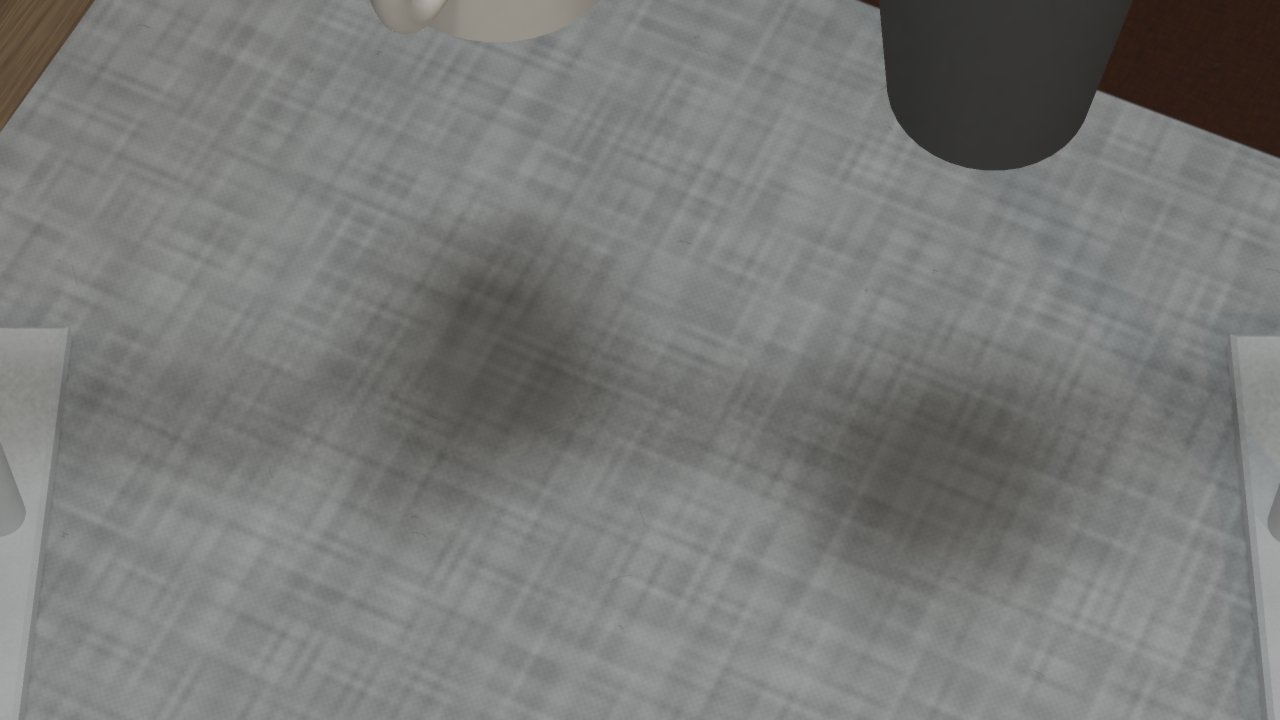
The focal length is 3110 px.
Input: I'd like to know the distance between the surface at (964, 153) and the surface at (328, 250). (Unit: cm)
Output: 40.5 centimeters
Input: Quick one: depth of the surface at (1252, 532), in cm?
Output: 110.2 centimeters
Input: Depth estimate for the surface at (460, 585), please. (Unit: cm)
Output: 110.7 centimeters
Input: Estimate depth: the surface at (274, 582). (Unit: cm)
Output: 110.8 centimeters
